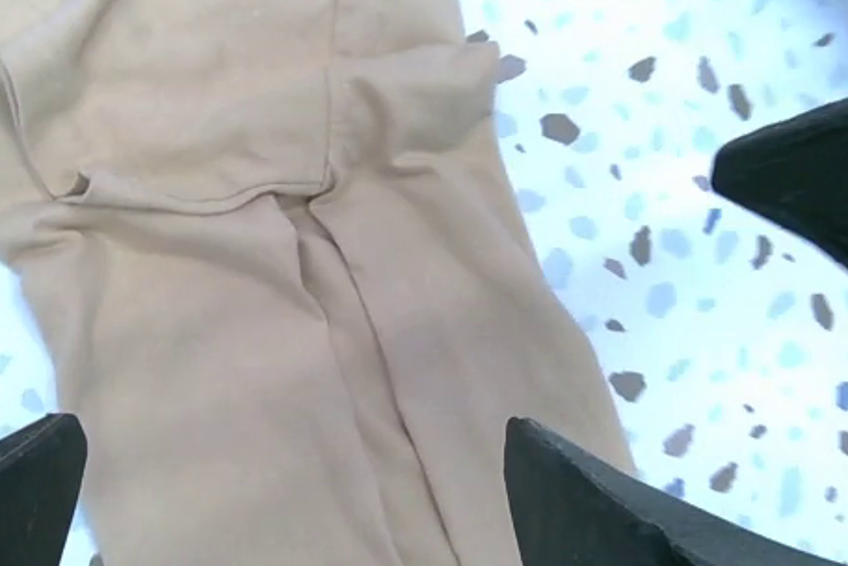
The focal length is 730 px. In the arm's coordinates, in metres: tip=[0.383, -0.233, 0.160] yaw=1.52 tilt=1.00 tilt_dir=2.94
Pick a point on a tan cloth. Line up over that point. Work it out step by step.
Tan cloth: at (218, 88)
Spot straight below the gripper: (222, 426)
Offset right in the picture ≈ -0.005 m
Offset up in the picture ≈ 0.142 m
Picture right, in the arm's axes = (cos(yaw), sin(yaw)) = (cos(1.52), sin(1.52)) = (0.051, 0.999)
Picture up, in the arm's axes = (-sin(yaw), cos(yaw)) = (-0.999, 0.051)
Move = offset right * picture right + offset up * picture up = -0.005 * (0.051, 0.999) + 0.142 * (-0.999, 0.051) = (-0.142, 0.002) m
New position = tip + move = (0.383, -0.233) + (-0.142, 0.002) = (0.241, -0.231) m
Distance to move = sqrt((-0.142)^2 + 0.002^2) = 0.142 m
Lined up before the move (within 0.02 m)? 0.142 >= 0.02, so no
